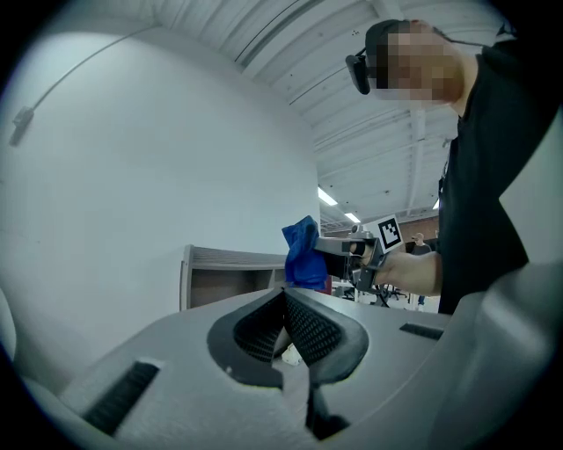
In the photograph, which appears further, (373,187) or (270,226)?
(373,187)

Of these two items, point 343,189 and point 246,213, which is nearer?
point 246,213

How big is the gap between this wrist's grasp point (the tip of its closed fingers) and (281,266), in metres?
0.47

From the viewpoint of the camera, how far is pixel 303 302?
0.08 meters

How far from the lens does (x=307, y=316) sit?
77 millimetres

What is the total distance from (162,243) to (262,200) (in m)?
0.51

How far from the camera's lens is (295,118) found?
122.6 centimetres

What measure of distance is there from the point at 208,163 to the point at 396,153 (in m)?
2.64

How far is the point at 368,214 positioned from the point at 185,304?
531.1 cm

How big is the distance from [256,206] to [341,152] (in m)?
1.92

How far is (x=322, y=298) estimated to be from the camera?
8.8cm

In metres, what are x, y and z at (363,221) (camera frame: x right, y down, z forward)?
(3.184, -0.104, 4.663)

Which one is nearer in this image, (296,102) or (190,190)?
(190,190)

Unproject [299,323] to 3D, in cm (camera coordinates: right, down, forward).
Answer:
(1.3, 7.3, 8.3)

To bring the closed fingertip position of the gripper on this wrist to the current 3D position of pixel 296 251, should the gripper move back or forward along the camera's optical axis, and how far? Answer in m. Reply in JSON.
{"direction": "forward", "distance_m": 0.120}

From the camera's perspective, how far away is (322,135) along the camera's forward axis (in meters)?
1.61

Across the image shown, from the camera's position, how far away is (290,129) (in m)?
1.10

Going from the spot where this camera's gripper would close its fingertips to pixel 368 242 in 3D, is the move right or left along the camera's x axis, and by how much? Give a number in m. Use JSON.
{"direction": "right", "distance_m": 0.161}

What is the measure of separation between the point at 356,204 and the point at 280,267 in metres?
3.89

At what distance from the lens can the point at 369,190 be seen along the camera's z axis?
283.7cm

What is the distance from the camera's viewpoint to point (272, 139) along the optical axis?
34.51 inches

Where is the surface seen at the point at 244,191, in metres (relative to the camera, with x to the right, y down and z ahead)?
(-0.183, -0.165, 0.646)

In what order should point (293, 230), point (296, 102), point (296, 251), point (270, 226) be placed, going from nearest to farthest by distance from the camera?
point (296, 251), point (293, 230), point (270, 226), point (296, 102)

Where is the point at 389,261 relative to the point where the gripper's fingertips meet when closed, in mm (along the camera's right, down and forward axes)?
(207, 22, 107)

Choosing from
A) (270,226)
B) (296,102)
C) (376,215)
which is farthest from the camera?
(376,215)

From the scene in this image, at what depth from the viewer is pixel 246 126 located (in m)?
0.72
